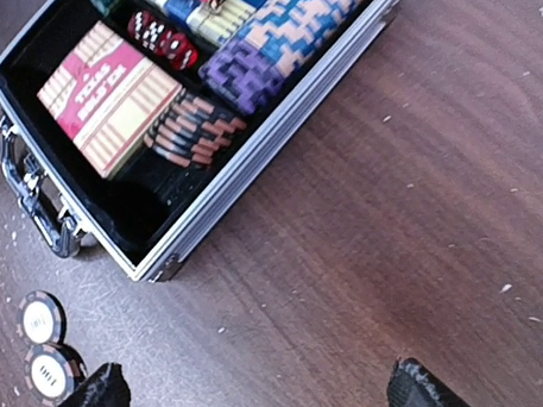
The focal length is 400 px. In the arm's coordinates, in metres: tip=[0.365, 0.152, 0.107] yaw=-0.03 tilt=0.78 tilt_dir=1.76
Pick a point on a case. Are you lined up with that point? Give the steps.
Case: at (137, 220)
Where the gripper would land, going straight down: (302, 349)
Offset right in the image ≈ -0.080 m
Offset up in the image ≈ 0.065 m
Image right, in the arm's axes = (cos(yaw), sin(yaw)) = (cos(-0.03), sin(-0.03)) = (1.000, -0.030)
Image up, in the arm's axes = (-sin(yaw), cos(yaw)) = (0.030, 1.000)
Move = offset right · image right + offset up · image up = -0.080 · (1.000, -0.030) + 0.065 · (0.030, 1.000) = (-0.078, 0.067) m
Target = tip + move = (0.365, 0.152) + (-0.078, 0.067) = (0.287, 0.219) m
Length of the move = √((-0.078)² + 0.067²) = 0.103 m
Lined up (within 0.02 m)? 0.103 ≥ 0.02, so no
